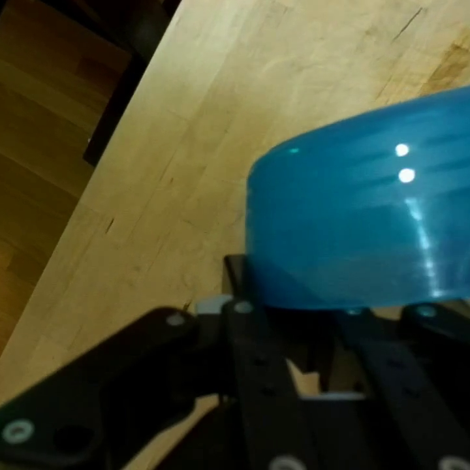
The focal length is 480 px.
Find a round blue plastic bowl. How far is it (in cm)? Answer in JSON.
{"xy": [412, 207], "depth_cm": 10.9}
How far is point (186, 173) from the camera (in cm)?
32.0
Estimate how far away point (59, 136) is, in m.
1.266
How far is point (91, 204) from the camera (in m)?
0.335
